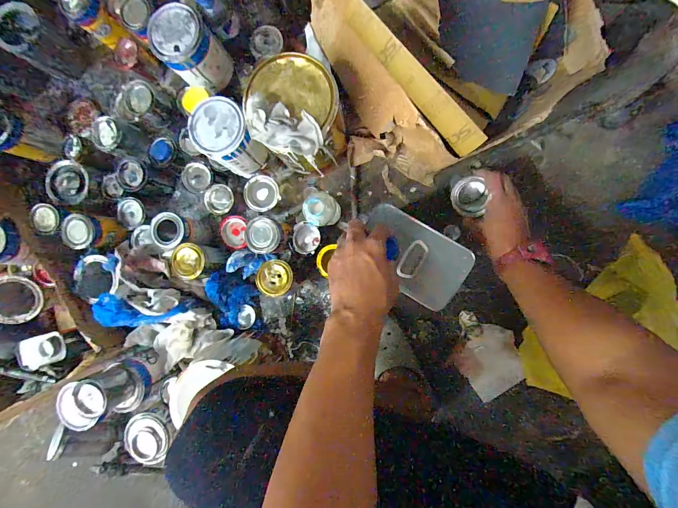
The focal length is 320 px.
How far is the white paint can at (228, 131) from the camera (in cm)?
61.6
